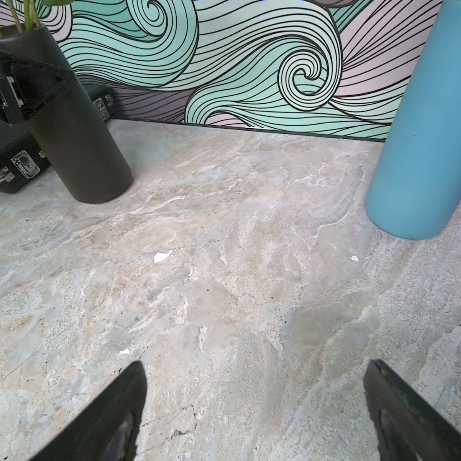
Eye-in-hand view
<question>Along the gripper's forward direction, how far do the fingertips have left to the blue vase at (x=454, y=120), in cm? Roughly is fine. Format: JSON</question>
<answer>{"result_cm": 19}</answer>
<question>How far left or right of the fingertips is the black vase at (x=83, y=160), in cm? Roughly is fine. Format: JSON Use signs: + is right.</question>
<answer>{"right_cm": -24}</answer>
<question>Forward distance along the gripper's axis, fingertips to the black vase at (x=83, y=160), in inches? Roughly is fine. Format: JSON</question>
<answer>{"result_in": 12}</answer>
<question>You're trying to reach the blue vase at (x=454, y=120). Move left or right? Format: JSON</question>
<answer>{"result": "right"}</answer>
